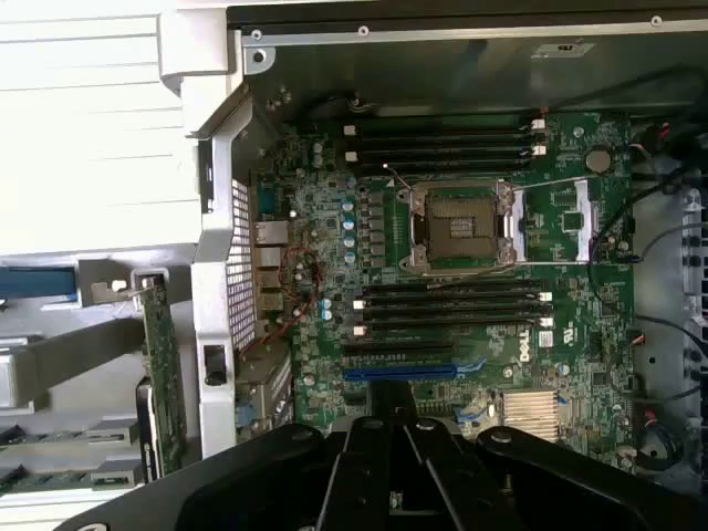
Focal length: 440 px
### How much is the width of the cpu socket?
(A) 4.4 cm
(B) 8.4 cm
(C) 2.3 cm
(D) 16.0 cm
B

